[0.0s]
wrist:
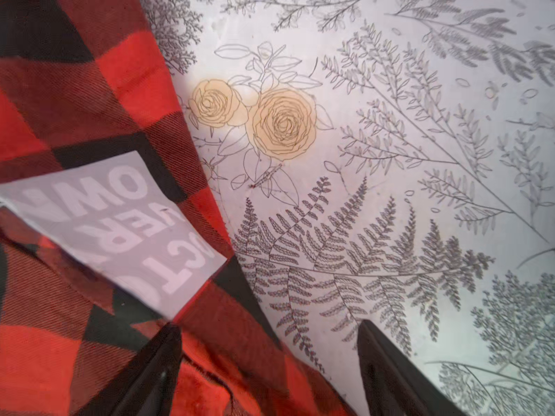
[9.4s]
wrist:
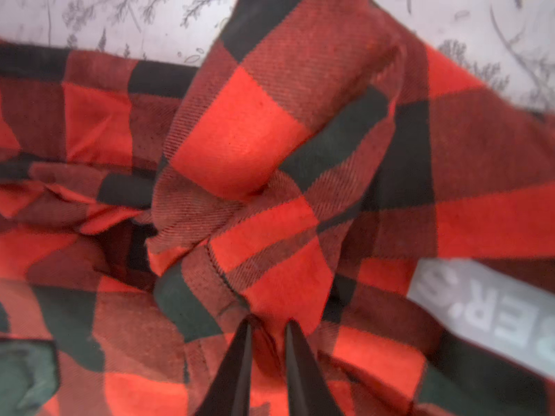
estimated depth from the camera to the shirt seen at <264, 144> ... 0.07 m
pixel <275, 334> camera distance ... 0.09 m
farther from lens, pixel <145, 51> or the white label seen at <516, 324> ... pixel <145, 51>
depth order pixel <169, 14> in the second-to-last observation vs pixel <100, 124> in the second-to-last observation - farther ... pixel <169, 14> in the second-to-last observation
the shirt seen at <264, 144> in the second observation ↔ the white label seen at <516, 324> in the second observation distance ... 0.11 m
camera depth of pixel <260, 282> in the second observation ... 0.08 m
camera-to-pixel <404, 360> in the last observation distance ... 0.11 m
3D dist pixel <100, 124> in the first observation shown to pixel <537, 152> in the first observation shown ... 0.23 m
